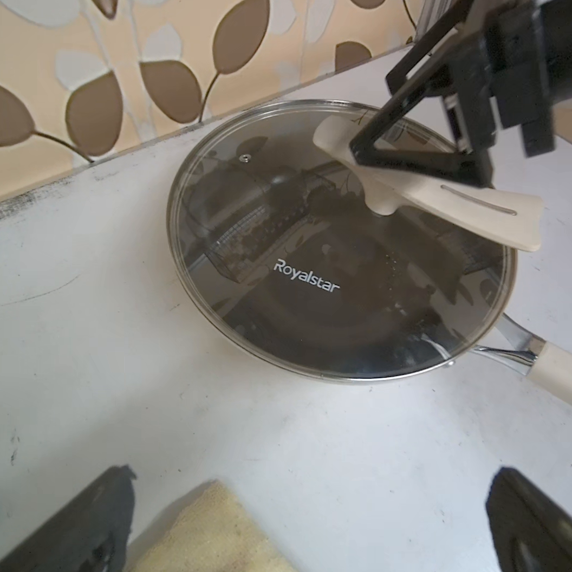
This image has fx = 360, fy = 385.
Q1. Forward gap along the approach axis between gripper tips and the pale yellow cloth seen at (215, 562) (centimetres)?
A1. roughly 8.0 centimeters

Q2. Move the jaws to point at the pale yellow cloth seen at (215, 562): how far each way (centimetres)?
A2. 6.9 centimeters left and 19.2 centimeters down

